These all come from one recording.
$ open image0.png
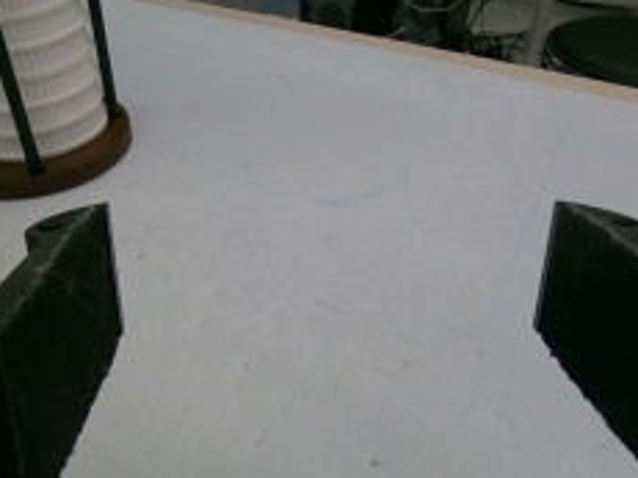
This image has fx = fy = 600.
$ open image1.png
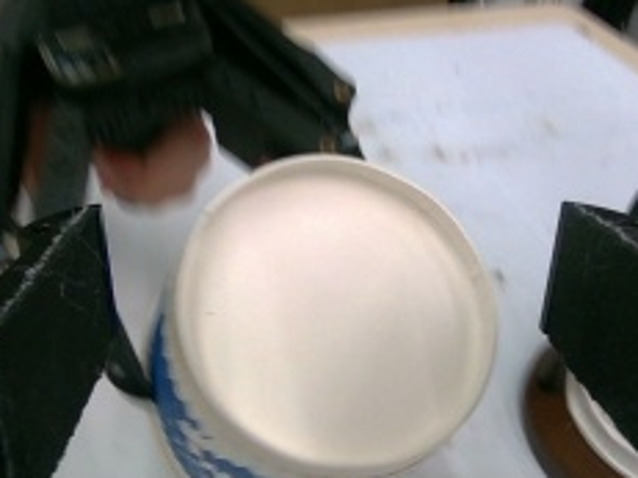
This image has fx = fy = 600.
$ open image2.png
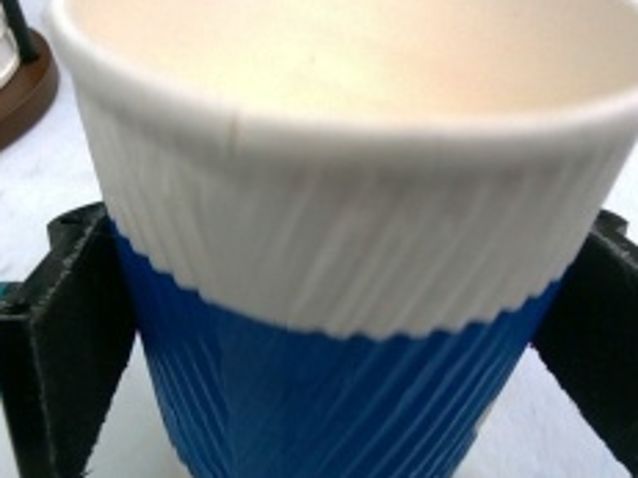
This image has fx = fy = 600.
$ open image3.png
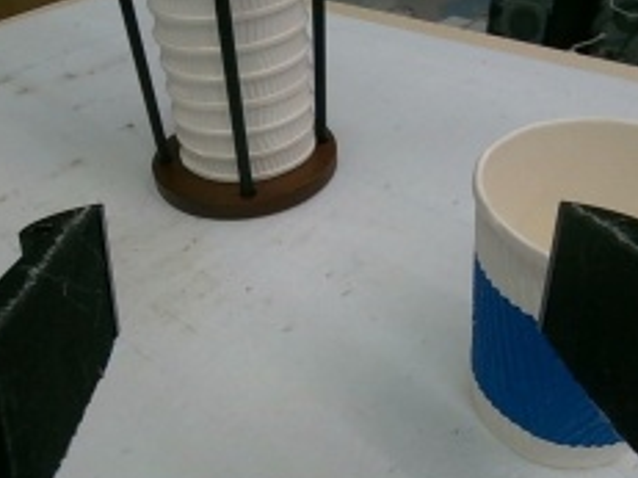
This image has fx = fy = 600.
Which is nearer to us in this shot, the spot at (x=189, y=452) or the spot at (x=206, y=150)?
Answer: The spot at (x=189, y=452) is nearer.
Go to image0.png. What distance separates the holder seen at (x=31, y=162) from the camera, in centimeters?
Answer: Around 29.0cm.
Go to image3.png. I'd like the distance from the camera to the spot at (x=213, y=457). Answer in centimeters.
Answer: It's 20.5cm away.
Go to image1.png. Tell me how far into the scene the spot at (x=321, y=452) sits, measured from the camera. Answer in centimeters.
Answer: It's roughly 9.4cm from the lens.
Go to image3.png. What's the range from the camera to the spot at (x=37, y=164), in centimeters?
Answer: Depth: 37.3cm.
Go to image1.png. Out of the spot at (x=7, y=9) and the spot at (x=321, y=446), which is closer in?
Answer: It looks like the spot at (x=321, y=446) is nearer.
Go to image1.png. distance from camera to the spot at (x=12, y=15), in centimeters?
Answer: I'd say 16.9cm.
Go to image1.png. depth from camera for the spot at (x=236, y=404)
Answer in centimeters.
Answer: I'd estimate 9.5cm.
